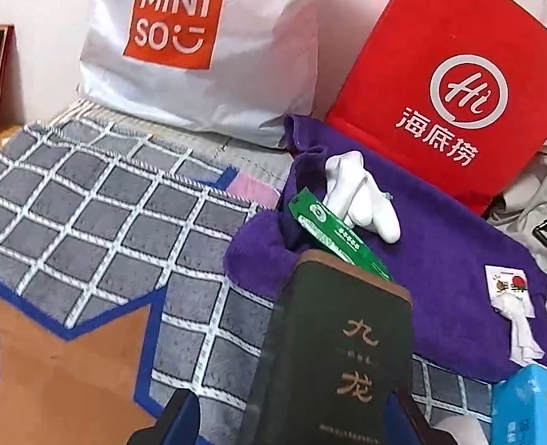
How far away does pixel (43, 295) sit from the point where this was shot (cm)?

Approx. 19.3 centimeters.

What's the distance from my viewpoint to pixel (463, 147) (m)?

Approx. 0.362 meters.

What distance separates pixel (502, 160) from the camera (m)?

Approx. 0.356 meters.

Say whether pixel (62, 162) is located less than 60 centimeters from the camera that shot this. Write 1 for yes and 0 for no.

1

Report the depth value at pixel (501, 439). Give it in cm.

Approx. 21.2 centimeters.

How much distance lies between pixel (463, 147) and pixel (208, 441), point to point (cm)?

Approx. 37.7 centimeters.

